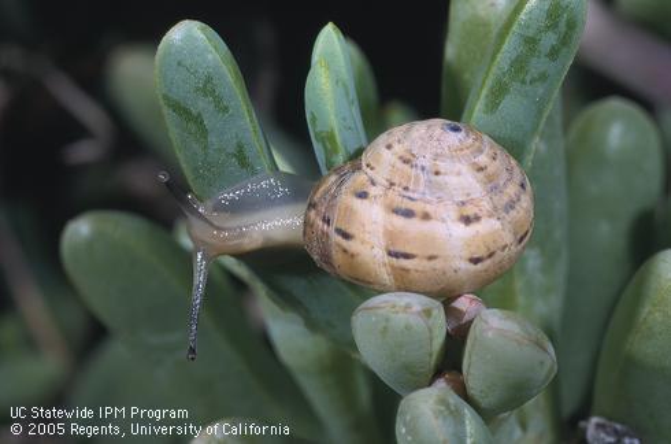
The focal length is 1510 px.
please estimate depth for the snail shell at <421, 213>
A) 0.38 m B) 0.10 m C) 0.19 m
B) 0.10 m
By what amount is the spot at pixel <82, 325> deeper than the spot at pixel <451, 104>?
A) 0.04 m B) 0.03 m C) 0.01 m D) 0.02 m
A) 0.04 m
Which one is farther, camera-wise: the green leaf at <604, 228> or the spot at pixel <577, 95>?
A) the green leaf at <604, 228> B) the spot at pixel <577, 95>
B) the spot at pixel <577, 95>
